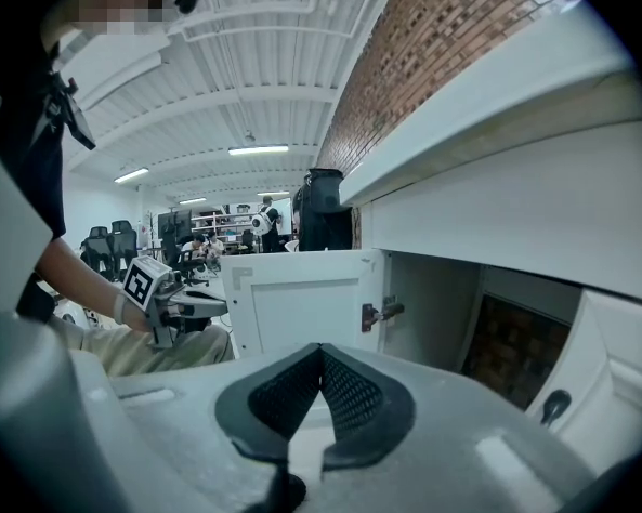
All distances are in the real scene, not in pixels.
[request] Between the spot at (401,285) and the spot at (236,122), how far is it?
[reply] approx 374.1 centimeters
[request] For this photo, is the metal fitting seen at (382,312) or the spot at (445,216) closer to the camera?
[reply] I'd say the spot at (445,216).
[request] What is the depth value of the spot at (314,300)?
[reply] 28.5 centimeters, roughly.
[request] I'd like the distance from the camera to the spot at (236,122).
[reply] It's about 238.0 centimeters away.
